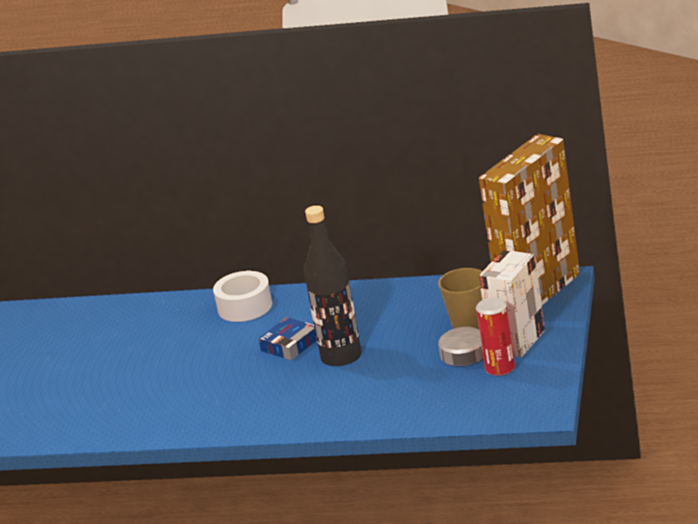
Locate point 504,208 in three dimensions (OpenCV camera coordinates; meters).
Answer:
(0.275, -0.095, 4.061)

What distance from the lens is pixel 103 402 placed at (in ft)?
13.62

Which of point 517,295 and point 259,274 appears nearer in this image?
point 517,295

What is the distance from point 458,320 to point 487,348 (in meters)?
0.17

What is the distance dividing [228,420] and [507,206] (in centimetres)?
61.9

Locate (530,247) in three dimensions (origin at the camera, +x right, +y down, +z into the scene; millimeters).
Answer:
(328, -26, 4137)

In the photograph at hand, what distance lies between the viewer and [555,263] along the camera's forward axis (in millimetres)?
4210

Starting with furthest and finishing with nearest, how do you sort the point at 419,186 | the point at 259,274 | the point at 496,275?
the point at 419,186 → the point at 259,274 → the point at 496,275

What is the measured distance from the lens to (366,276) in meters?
4.80

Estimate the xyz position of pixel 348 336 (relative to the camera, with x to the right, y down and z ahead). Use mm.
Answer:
(-1, 133, 4109)

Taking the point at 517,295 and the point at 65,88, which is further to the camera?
the point at 65,88

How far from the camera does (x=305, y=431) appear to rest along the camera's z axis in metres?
3.96

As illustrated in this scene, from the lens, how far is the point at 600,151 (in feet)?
15.01

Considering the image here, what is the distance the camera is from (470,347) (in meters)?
4.05

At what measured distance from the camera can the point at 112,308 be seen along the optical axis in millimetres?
4447

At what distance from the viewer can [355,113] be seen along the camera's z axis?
4614mm

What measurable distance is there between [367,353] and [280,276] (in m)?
0.71

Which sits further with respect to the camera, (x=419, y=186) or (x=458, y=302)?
(x=419, y=186)

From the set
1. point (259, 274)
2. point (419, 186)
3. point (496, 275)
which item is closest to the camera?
point (496, 275)

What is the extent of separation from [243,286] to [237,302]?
92 mm

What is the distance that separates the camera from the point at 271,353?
13.786ft

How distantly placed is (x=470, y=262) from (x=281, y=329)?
66.1cm

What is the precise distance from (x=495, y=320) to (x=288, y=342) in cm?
42.3
